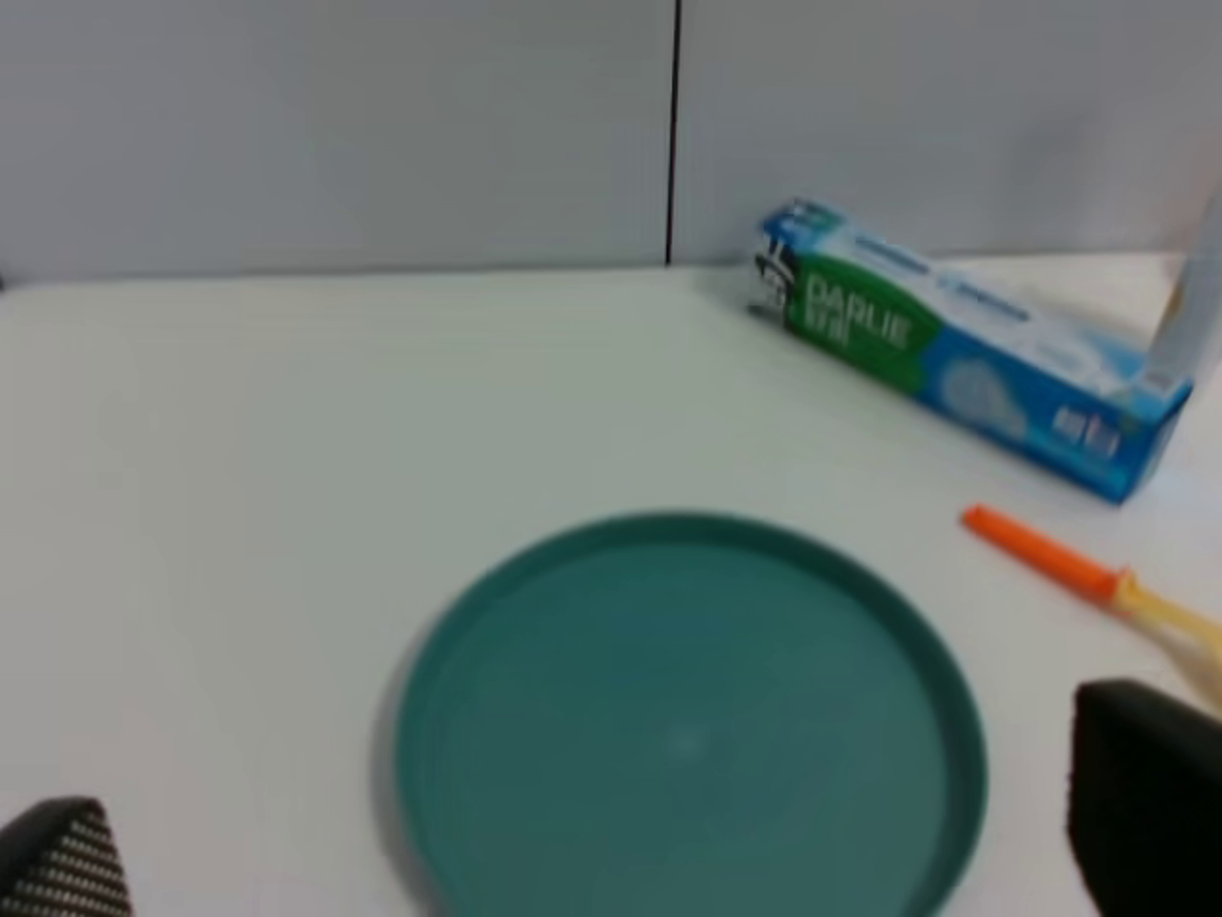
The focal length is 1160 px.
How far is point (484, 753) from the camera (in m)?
0.449
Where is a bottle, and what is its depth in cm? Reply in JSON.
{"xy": [1194, 308], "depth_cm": 59.0}
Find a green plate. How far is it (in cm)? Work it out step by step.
Location: (688, 717)
Endpoints: (398, 715), (978, 715)
Size in the image = 978 - 398 = 580 px
Actual size ~ 22.8 cm
Depth = focal length * actual size / size in the image = 1160 * 22.8 / 580 = 45.6 cm
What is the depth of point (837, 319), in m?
0.652
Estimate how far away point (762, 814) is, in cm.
43.3
